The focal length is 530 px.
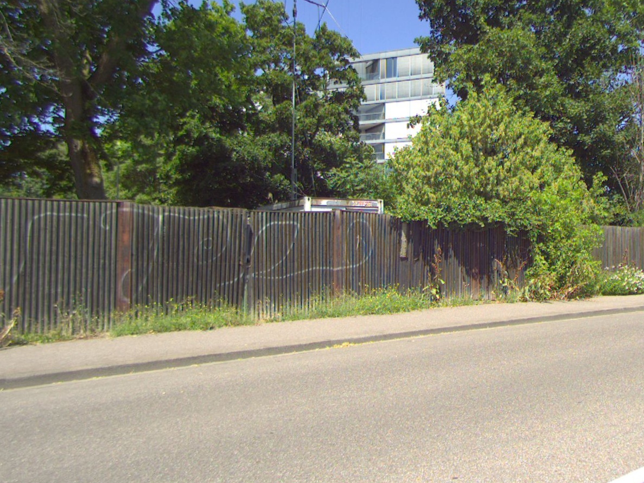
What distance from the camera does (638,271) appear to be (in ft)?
48.8

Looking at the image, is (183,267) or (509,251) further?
(509,251)

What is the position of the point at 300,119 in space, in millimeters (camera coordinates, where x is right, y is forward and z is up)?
(-1037, 28063, 6087)

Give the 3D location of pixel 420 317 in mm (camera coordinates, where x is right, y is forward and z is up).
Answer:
(1828, 9713, -1352)

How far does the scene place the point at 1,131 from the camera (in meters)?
18.5

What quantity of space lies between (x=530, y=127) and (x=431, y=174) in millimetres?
4118

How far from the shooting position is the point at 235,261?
33.2 ft

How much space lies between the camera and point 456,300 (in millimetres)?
12138

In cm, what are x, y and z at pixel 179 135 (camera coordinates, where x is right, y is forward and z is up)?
(-797, 3198, 580)

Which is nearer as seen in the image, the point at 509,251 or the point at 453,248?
the point at 453,248

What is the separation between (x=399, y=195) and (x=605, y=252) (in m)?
6.94

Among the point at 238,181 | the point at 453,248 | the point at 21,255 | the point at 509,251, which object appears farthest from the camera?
the point at 238,181

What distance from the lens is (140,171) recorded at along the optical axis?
47.3 meters

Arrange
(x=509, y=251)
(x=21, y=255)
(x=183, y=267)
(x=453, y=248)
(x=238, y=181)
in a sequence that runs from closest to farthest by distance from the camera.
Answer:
(x=21, y=255) < (x=183, y=267) < (x=453, y=248) < (x=509, y=251) < (x=238, y=181)

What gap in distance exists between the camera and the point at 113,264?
9265 millimetres

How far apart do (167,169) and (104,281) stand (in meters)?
20.6

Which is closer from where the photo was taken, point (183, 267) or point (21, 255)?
point (21, 255)

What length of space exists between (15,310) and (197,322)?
2.52 meters

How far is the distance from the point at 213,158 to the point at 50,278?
70.9 ft

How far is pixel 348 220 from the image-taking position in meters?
11.3

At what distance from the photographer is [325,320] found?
9.64m

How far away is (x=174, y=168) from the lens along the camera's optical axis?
94.3ft

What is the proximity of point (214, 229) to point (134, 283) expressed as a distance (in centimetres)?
152
